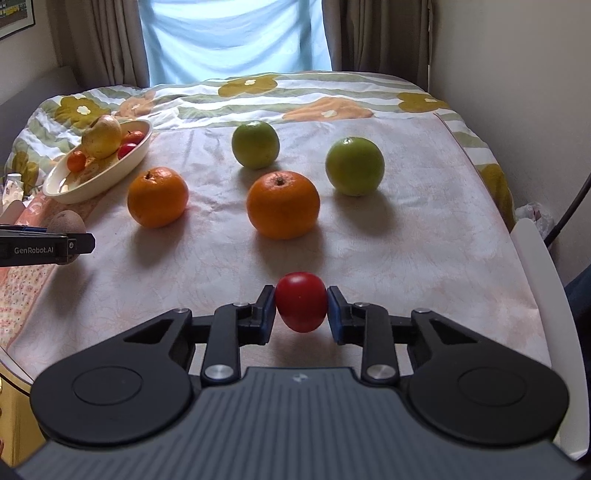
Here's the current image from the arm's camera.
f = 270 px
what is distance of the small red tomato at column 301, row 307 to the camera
Around 5.0 in
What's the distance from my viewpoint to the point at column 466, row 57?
Around 32.1 in
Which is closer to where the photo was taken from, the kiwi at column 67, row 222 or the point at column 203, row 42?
The kiwi at column 67, row 222
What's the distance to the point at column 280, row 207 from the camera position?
Around 7.9 in
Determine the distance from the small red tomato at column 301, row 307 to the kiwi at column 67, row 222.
Around 9.0 in
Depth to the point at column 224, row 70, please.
Around 56.0 in
